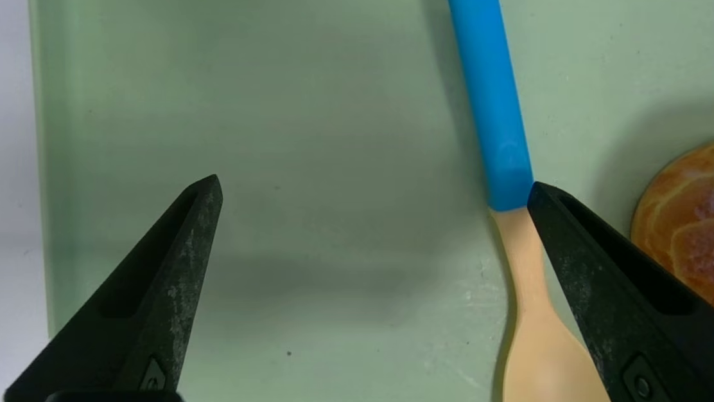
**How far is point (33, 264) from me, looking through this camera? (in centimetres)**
16.1 cm or so.

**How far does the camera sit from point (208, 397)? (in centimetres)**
Roughly 16.4 cm from the viewpoint.

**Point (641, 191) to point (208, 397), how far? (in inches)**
~7.2 in

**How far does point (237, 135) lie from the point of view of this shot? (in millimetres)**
The camera is 150 mm from point (237, 135).

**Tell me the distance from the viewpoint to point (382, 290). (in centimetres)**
Roughly 15.6 cm.

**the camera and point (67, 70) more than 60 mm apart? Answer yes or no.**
Yes.

